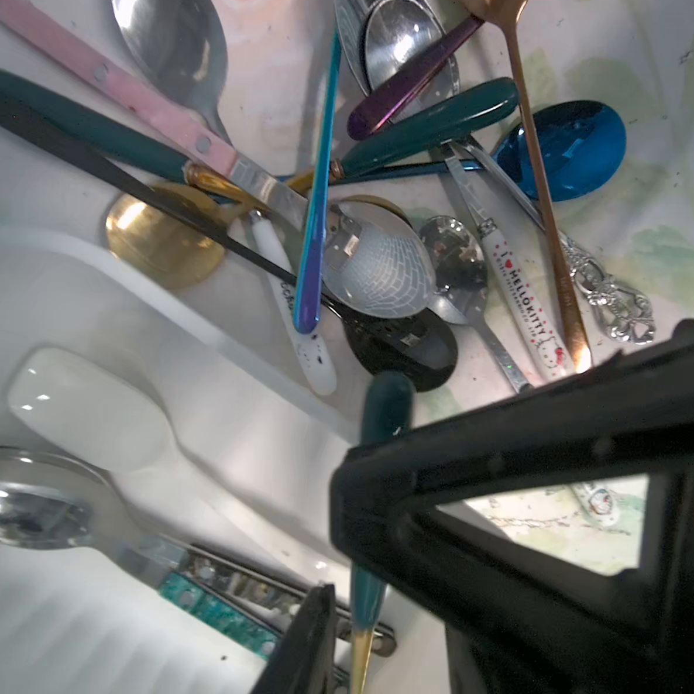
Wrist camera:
gripper translation to the teal handle @ column 482, row 105: 4 centimeters to the right; 10 centimeters up; 13 centimeters forward.
distance, fingertips to the steel spoon @ column 170, row 27: 21 centimeters.
